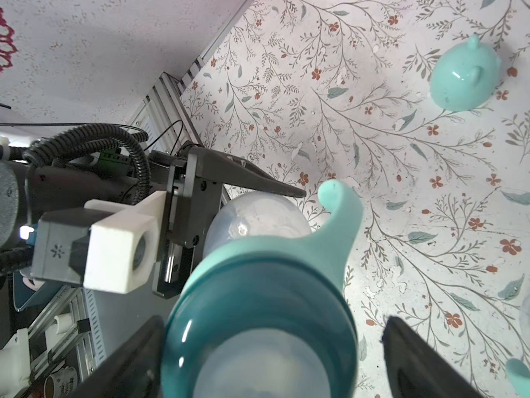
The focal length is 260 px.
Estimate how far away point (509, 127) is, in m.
0.290
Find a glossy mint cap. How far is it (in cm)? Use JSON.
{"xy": [464, 80], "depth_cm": 27.8}
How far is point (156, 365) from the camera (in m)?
0.088
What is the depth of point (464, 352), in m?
0.281
